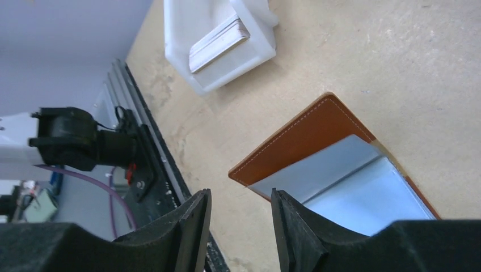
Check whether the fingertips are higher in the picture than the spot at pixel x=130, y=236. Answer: yes
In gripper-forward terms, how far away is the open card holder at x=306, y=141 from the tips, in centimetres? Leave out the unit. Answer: 3.8
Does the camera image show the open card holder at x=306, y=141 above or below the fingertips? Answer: above
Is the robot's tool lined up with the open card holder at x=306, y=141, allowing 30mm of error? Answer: no
